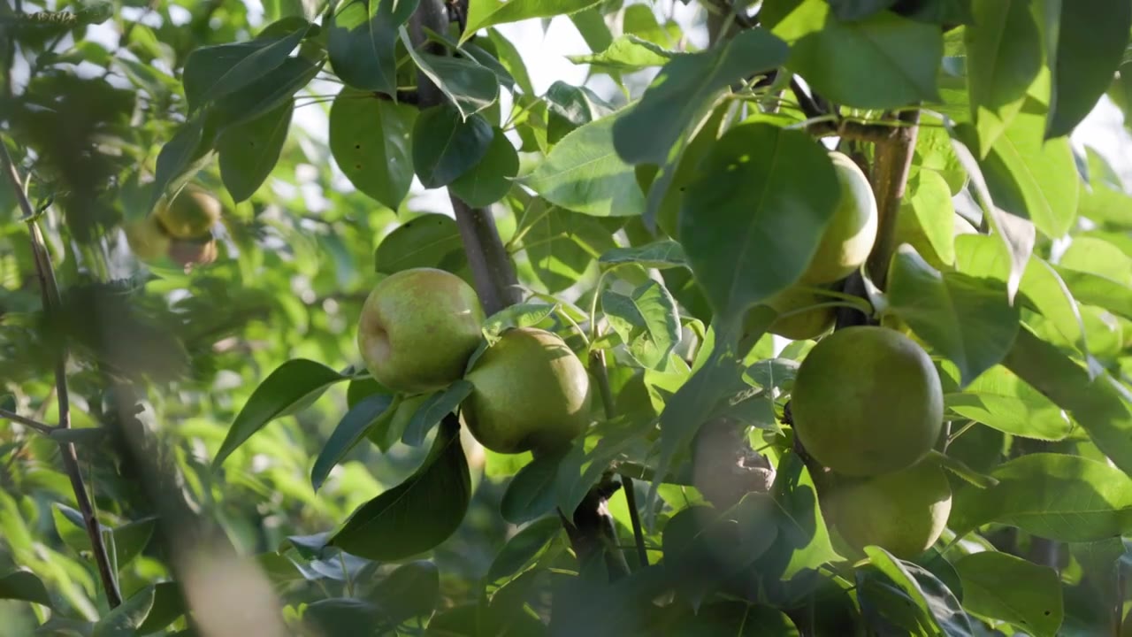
[request] How wide does the hand have to open to take the green pear located at x=868, y=402?
[reply] roughly 72 mm
[request] Give me the width of the large green leaf located at x=755, y=214, please.
[reply] 60 mm
[request] Now find how far the green pear located at x=868, y=402 is from the thick brown branch located at x=891, y=192.
[reply] Around 107 mm.
